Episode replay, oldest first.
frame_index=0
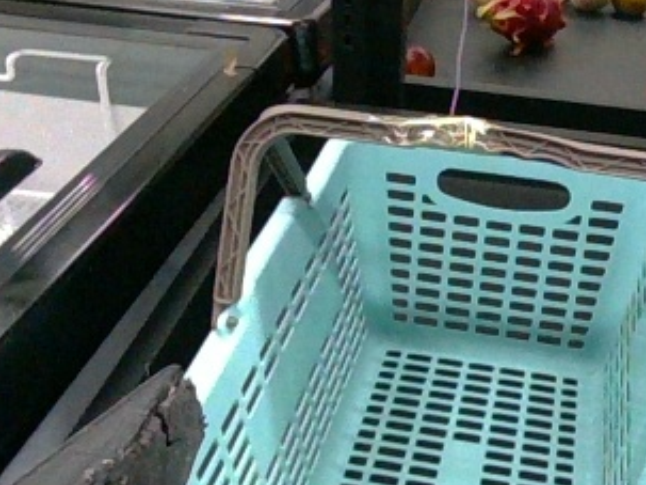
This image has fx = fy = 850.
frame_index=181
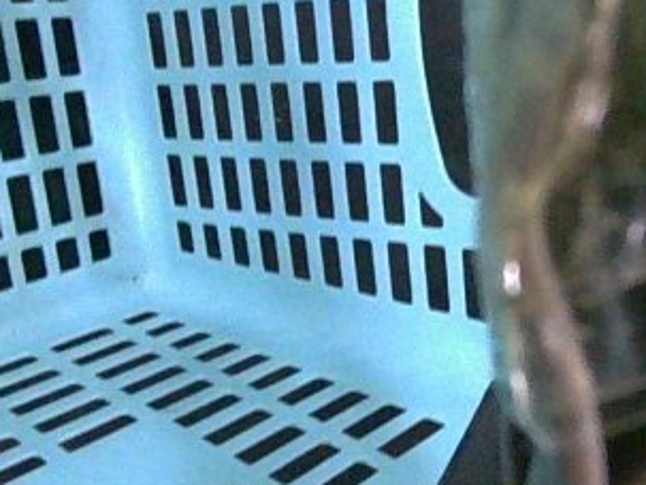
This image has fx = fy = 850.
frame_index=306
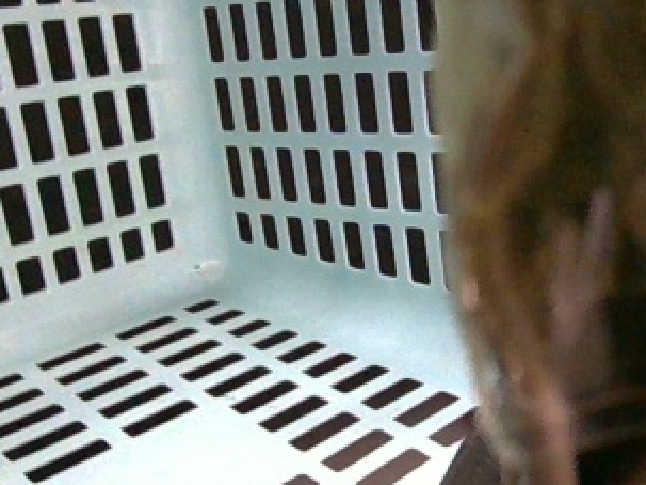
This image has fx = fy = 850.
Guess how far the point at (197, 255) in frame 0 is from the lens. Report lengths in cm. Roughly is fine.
79
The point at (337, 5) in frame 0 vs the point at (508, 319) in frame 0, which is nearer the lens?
point at (508, 319) in frame 0
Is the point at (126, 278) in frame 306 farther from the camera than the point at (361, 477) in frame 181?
yes
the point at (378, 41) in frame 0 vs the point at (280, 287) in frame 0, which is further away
point at (378, 41) in frame 0
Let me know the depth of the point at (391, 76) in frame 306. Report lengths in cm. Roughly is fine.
28
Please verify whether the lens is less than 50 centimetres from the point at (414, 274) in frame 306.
yes
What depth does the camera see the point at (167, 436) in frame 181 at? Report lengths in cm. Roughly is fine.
28
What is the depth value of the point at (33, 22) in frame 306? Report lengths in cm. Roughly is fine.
32
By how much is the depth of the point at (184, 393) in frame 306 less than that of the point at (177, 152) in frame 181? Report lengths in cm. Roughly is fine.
6
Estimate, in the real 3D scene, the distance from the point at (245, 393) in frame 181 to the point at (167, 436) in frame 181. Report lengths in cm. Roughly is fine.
3
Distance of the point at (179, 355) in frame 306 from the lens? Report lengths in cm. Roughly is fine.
32
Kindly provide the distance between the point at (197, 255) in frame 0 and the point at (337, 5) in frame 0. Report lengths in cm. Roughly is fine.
35
